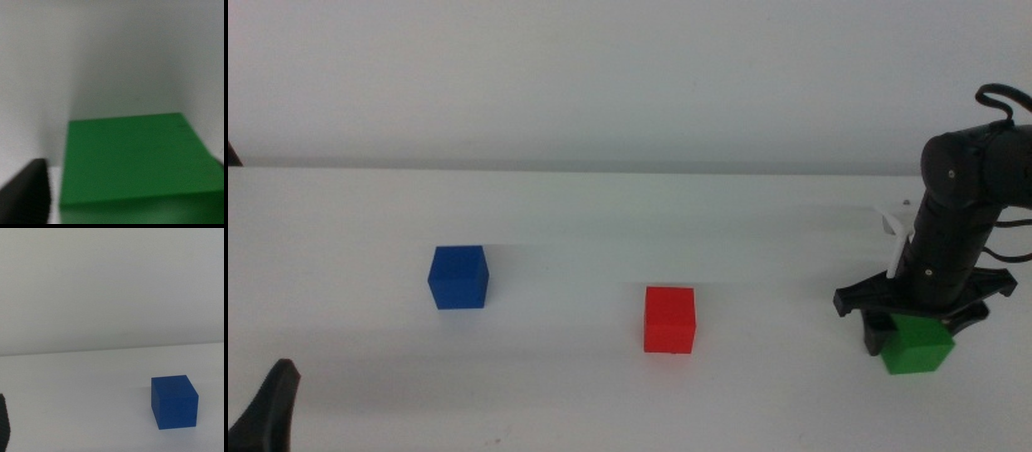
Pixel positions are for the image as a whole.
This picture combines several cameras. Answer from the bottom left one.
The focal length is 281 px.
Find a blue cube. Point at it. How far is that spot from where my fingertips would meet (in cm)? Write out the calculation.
Where the fingertips would meet: at (118, 409), depth ≈ 11.9 cm
Blue cube: at (175, 402), depth ≈ 35.6 cm
Ahead = object depth - fingertip depth = 35.6 - 11.9 = 23.7 cm
Right of the fingertips ≈ 7.9 cm
Down from the fingertips ≈ 4.9 cm
Total distance = √(ahead² + right² + down²) = √(23.7² + 7.9² + 4.9²) = 25.5 cm
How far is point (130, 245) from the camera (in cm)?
55.2
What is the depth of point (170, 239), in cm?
55.0
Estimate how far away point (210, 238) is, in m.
0.554
